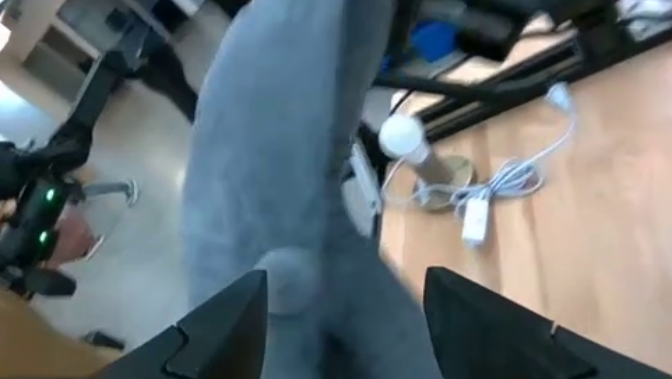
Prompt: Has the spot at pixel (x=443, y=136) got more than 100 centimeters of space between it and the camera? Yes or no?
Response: No

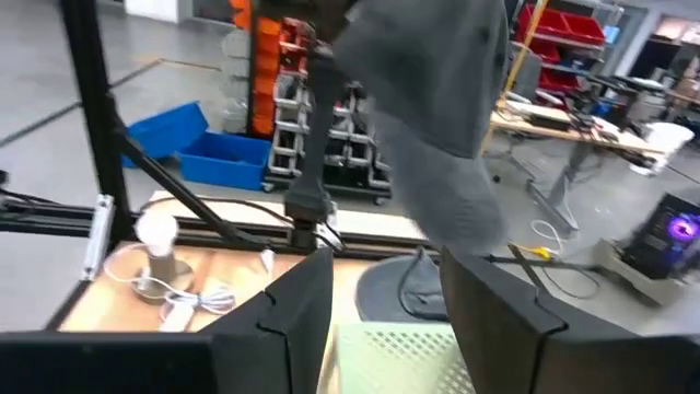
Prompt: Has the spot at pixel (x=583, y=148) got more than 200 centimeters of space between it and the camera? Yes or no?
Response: Yes

